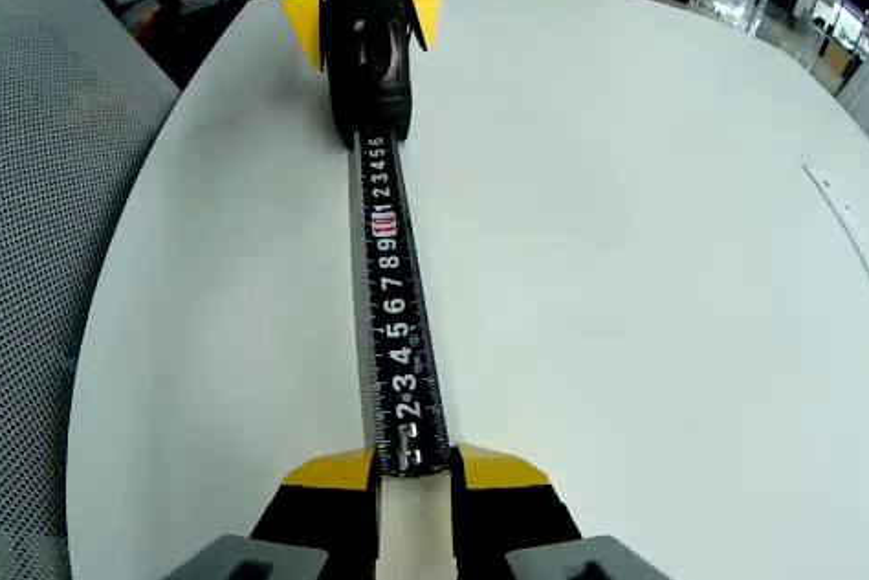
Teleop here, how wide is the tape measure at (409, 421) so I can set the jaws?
2.2 cm
